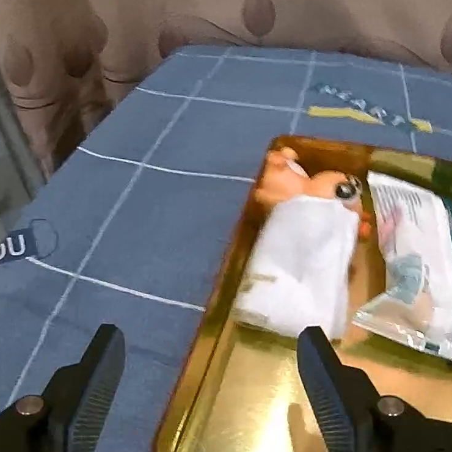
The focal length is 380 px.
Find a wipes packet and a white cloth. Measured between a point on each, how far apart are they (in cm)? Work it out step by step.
Wipes packet: pixel (431, 306), depth ~ 17.6 cm
White cloth: pixel (295, 279), depth ~ 20.4 cm
Offset across the image ~ 7.4 cm
Depth offset = 20.4 - 17.6 = 2.8 cm
Total distance = sqrt(offset across the image**2 + depth offset**2) = sqrt(7.4**2 + 2.8**2) = 7.9 cm
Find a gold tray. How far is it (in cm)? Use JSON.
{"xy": [238, 430], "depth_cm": 17.9}
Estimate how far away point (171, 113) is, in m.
0.393
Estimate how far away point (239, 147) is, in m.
0.346
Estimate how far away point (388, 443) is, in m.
0.064
